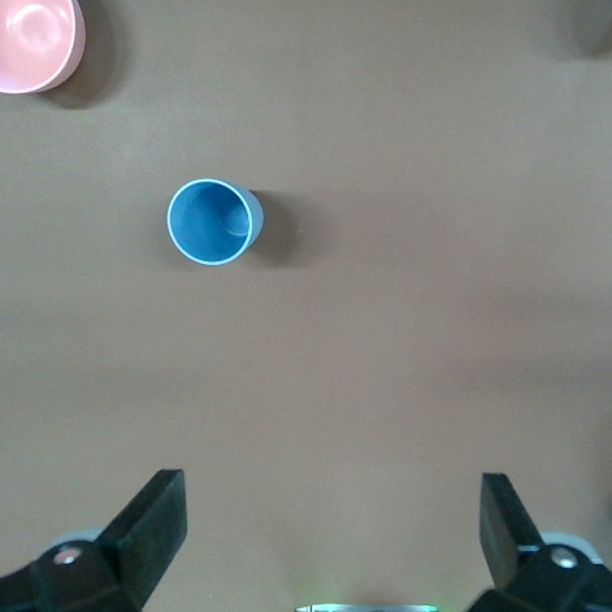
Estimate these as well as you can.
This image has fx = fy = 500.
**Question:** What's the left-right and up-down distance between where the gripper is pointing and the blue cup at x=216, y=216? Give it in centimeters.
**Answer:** left 15.5cm; up 10.8cm

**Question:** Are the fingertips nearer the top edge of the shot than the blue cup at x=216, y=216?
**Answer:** no

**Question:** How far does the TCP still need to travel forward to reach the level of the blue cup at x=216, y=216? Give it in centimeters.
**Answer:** 40.3cm

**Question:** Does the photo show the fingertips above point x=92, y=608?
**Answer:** yes

